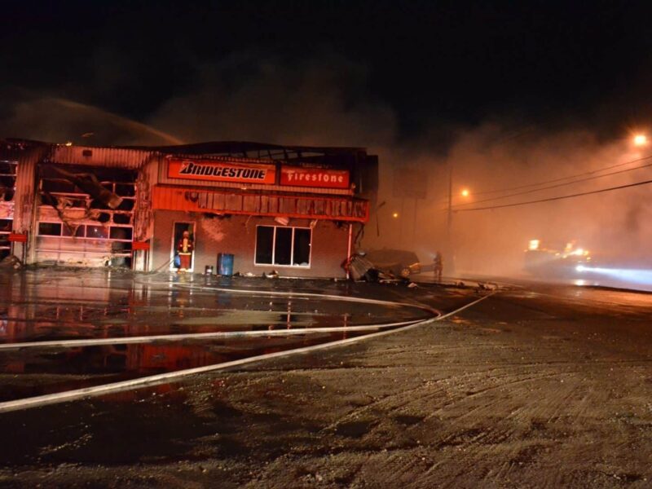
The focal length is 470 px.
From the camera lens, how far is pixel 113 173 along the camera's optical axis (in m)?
18.2

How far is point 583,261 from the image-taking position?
1363 inches

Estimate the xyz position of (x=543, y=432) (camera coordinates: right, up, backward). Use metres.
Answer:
(1.77, -1.53, -3.80)

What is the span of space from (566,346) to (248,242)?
13.0m

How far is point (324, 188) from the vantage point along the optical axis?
60.4ft

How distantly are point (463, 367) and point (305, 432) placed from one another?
9.03 feet

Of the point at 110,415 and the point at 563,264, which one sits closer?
the point at 110,415

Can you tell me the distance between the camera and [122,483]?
2789 mm

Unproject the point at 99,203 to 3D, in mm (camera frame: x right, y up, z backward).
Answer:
(-8700, 1583, -17984)

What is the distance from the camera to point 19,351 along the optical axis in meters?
5.65

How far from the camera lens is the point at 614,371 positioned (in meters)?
5.77

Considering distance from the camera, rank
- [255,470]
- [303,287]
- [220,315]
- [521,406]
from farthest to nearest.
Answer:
[303,287]
[220,315]
[521,406]
[255,470]

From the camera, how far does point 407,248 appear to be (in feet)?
156

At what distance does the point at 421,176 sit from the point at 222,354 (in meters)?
41.6

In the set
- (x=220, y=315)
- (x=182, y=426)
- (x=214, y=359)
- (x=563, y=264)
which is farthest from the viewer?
(x=563, y=264)

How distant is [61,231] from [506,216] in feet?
136

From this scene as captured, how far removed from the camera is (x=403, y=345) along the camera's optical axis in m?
6.86

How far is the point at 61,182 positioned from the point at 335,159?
35.1ft

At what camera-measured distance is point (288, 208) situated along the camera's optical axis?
17922 millimetres

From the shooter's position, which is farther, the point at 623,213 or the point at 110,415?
the point at 623,213

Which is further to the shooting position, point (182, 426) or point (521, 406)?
point (521, 406)

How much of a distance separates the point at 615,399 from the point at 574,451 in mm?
1612

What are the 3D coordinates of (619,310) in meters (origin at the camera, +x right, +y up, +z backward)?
(7.74, -1.75, -12.31)
